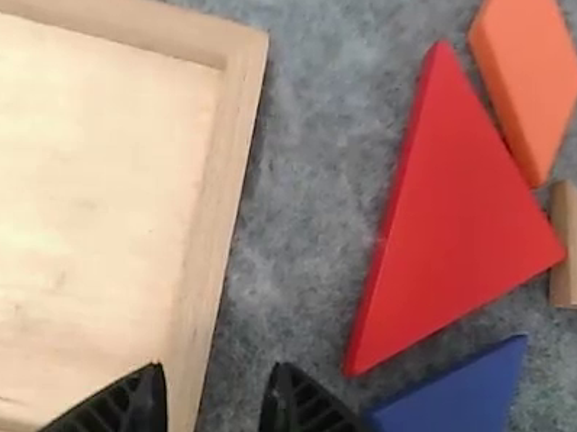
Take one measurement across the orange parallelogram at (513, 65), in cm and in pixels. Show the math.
True size ≈ 3.0 cm
Endpoints: (482, 78), (573, 42)
Apparent size = √((573 - 482)² + (78 - 42)²) = 98 px
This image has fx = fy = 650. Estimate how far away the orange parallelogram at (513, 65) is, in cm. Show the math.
Distance = focal length · true size / apparent size = 650 · 3.0 / 98 = 19.9 cm
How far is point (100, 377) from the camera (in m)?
0.16
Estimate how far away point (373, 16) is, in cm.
18.8
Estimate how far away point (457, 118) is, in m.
0.18
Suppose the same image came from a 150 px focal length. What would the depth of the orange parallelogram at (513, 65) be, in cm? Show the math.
Distance = focal length · true size / apparent size = 150 · 3.0 / 98 = 4.6 cm
